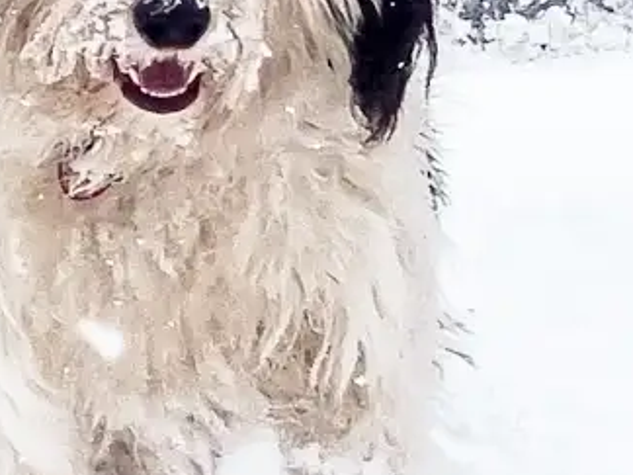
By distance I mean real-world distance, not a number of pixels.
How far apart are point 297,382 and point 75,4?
58cm

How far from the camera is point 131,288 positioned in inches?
77.1

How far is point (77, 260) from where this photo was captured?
196cm

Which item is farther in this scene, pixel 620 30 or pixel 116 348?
pixel 620 30

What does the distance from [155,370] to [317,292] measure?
233mm

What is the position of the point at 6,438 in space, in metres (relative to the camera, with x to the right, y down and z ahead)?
(-0.40, 0.26, 1.97)

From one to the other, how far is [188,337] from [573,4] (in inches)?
592

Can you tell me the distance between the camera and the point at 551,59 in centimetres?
1414

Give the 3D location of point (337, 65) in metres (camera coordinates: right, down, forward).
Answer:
(0.03, -0.23, 2.05)

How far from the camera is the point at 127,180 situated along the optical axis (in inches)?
77.6

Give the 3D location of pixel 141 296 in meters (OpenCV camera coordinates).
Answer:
(-0.22, 0.08, 1.96)

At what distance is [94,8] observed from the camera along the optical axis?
1.82 m

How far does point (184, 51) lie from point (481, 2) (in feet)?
47.3

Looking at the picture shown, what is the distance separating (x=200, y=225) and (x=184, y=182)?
0.20 ft

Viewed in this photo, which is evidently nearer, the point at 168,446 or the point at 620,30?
the point at 168,446

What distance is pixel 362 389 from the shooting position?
6.74ft

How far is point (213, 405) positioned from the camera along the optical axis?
6.60ft

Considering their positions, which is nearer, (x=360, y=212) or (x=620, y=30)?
(x=360, y=212)

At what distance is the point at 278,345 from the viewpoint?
202cm

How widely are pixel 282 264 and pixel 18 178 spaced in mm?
358

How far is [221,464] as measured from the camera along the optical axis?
6.68ft
